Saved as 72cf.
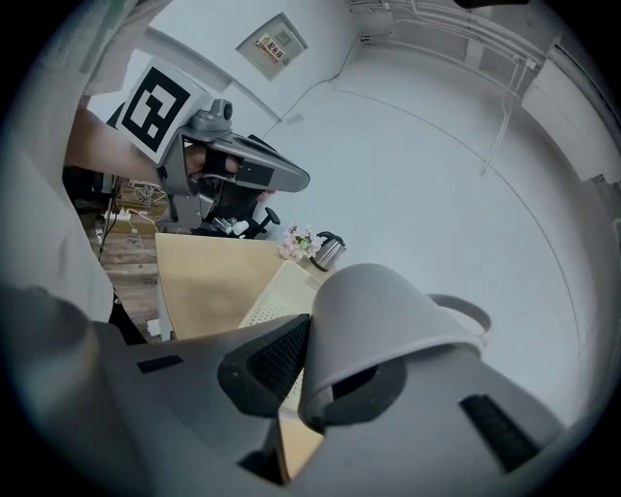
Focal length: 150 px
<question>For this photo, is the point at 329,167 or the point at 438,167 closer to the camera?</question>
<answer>point at 438,167</answer>
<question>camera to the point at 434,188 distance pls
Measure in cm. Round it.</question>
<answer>74</answer>
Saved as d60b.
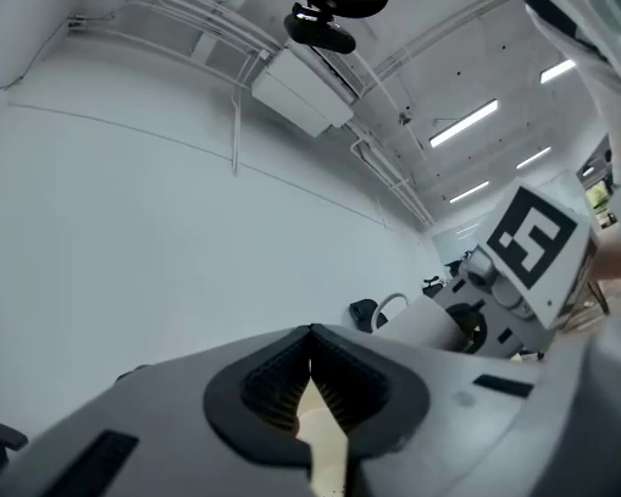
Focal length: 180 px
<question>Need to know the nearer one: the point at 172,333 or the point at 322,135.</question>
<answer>point at 172,333</answer>
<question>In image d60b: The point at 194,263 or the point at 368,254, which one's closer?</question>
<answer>point at 194,263</answer>
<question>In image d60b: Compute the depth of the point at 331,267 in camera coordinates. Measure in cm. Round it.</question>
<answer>144</answer>
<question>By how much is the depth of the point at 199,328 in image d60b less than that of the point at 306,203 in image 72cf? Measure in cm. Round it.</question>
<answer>54</answer>
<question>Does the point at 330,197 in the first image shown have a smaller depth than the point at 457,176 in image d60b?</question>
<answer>Yes.</answer>
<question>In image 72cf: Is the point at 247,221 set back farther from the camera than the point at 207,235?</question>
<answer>Yes.</answer>
